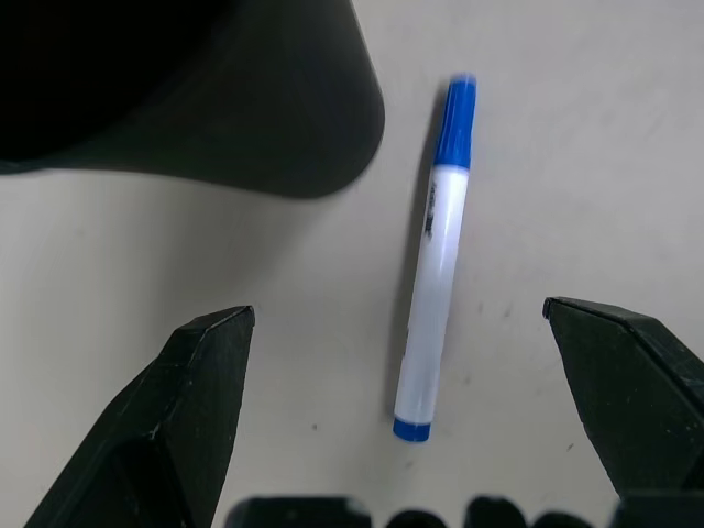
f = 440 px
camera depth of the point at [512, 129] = 15.6 cm
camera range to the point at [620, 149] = 14.7 cm
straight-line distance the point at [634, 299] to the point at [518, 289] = 3.8 cm
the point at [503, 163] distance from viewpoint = 15.7 cm
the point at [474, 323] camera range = 16.2 cm
